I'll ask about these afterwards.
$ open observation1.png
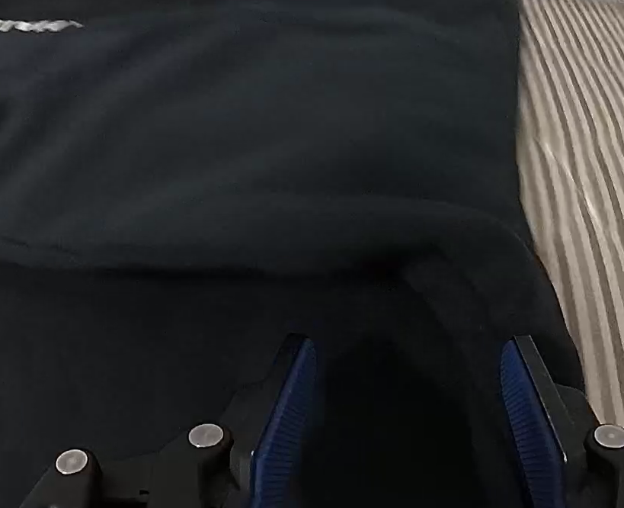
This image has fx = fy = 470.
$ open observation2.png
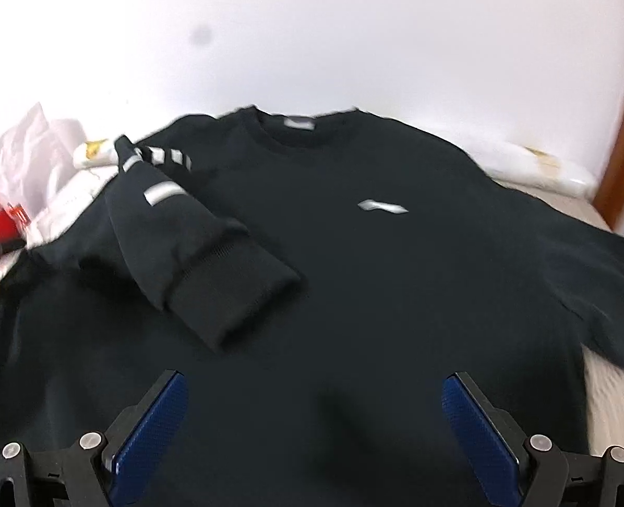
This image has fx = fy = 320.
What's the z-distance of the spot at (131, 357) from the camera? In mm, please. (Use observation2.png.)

194 millimeters.

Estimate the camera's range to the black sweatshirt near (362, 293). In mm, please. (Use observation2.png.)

236 millimeters.

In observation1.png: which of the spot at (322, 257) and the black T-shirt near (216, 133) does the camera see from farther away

The black T-shirt near (216, 133).

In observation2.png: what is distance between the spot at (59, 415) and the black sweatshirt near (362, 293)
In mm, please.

244 millimeters.

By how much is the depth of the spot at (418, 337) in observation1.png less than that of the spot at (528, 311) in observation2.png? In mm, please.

65 millimeters.

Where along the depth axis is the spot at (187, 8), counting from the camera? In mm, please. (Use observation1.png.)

262 millimeters.

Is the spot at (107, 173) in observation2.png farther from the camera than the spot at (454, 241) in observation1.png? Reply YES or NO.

YES.

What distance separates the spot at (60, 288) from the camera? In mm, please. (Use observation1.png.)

171 millimeters.

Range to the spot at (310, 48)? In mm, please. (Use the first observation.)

204 millimeters.

